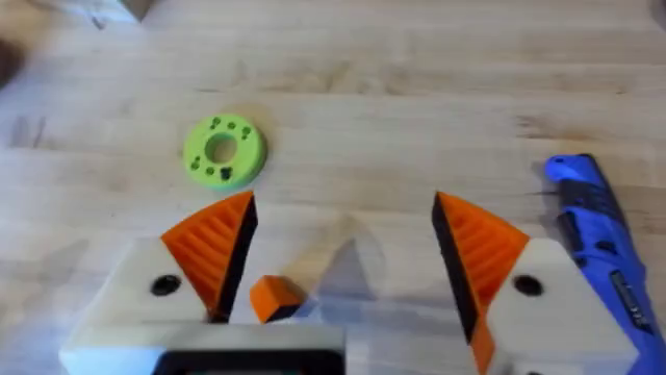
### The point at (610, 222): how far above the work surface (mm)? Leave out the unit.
39

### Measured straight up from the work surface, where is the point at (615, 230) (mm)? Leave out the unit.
39

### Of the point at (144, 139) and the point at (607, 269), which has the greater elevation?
point at (607, 269)

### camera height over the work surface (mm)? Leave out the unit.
390

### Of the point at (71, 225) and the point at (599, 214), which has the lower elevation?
point at (71, 225)

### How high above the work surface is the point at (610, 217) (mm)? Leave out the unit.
39

